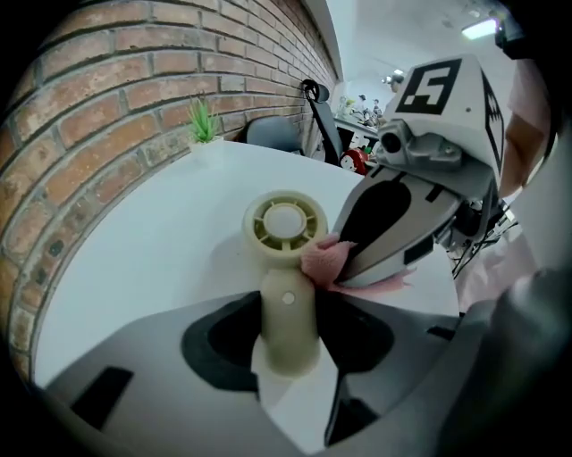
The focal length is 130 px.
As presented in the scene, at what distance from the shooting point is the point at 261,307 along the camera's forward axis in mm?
85

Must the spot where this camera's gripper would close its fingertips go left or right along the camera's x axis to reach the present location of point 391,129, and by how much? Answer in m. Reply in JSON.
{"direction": "right", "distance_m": 0.073}

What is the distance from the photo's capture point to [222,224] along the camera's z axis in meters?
0.151

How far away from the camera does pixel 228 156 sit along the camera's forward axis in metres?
0.260

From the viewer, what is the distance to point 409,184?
77 mm

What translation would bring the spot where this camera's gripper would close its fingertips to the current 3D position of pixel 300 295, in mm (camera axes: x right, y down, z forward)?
(1, -6, -25)

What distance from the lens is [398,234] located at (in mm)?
72

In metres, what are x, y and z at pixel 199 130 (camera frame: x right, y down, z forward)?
(-0.151, -0.166, 0.178)

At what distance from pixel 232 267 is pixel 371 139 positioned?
153.4cm

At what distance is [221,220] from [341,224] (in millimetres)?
137

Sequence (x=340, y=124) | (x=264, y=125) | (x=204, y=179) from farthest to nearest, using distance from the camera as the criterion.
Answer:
(x=340, y=124)
(x=264, y=125)
(x=204, y=179)

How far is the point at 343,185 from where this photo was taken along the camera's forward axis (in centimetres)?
23.7

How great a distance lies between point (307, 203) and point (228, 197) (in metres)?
0.125

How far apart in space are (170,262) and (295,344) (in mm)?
141

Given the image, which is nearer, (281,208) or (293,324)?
(293,324)

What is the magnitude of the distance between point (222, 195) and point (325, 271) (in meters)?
0.173

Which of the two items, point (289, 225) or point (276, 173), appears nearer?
point (289, 225)

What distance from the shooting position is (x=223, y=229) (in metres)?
0.147

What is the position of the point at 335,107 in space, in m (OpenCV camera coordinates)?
(0.601, -1.487, 1.294)

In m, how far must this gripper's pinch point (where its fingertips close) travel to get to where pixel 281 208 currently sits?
0.070

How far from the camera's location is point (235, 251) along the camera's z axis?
13.3 centimetres

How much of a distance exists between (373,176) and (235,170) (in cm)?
21.7

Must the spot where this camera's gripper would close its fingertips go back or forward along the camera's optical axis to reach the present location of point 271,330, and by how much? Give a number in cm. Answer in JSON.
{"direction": "back", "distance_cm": 3.4}

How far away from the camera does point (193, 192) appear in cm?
18.0

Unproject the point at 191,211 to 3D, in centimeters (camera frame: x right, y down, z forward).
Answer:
(-12.9, -2.0, 15.8)

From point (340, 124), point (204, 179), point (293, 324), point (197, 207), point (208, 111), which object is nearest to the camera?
point (293, 324)

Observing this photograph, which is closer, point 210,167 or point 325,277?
point 325,277
